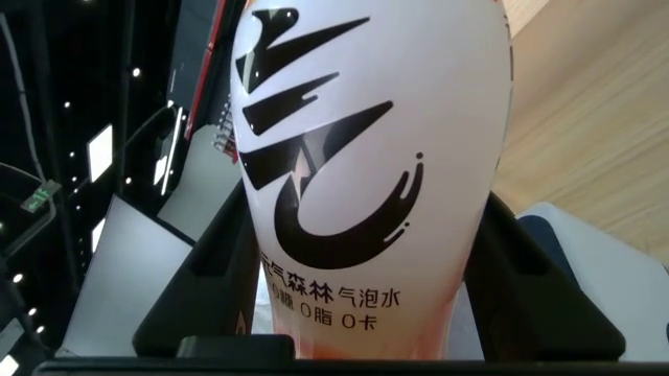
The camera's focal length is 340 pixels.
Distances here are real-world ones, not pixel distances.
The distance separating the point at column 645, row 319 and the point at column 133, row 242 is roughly 0.714 meters.
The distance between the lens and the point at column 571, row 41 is 0.276 meters.
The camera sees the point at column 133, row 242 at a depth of 0.641 meters.
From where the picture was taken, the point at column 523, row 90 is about 0.308 meters away.
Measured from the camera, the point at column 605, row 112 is 0.216 meters away.
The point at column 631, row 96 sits 0.204 meters from the camera.
